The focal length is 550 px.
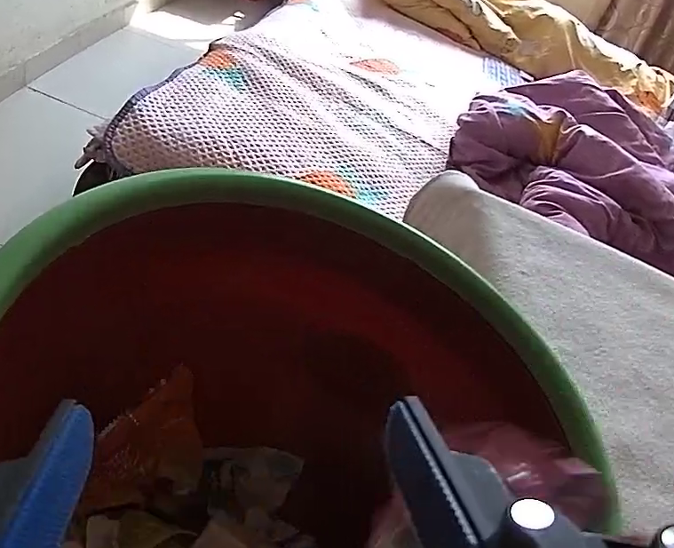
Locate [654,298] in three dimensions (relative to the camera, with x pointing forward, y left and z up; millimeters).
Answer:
(391, -261, -20)

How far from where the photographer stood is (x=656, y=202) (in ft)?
2.729

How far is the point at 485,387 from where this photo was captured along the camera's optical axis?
22.9cm

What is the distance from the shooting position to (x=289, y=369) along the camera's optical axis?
0.281 m

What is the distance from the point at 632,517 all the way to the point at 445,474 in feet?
0.762

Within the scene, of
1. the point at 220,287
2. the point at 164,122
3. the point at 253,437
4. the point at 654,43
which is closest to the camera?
the point at 220,287

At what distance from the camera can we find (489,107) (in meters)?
1.024

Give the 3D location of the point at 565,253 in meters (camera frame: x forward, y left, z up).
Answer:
(0.376, -0.168, 0.014)

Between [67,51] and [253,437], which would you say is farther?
[67,51]

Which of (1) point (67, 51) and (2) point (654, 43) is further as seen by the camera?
(2) point (654, 43)

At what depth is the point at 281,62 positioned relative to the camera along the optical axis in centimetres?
109.5

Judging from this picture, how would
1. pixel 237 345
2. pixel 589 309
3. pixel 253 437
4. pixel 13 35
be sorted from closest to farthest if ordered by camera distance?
pixel 237 345
pixel 253 437
pixel 589 309
pixel 13 35

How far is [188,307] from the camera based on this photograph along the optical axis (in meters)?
0.244

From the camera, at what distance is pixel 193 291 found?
0.238 meters

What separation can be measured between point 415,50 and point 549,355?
1.395 metres

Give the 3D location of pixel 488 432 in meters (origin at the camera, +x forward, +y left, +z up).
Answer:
(0.211, -0.063, -0.063)

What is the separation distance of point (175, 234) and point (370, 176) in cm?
75.5

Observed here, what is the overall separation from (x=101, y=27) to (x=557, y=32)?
5.467 ft

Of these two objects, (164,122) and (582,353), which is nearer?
(582,353)

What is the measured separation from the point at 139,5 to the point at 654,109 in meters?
2.068

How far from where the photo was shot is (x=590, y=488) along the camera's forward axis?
6.79 inches

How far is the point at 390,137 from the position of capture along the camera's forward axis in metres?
1.052

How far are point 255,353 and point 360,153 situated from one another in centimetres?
73.4
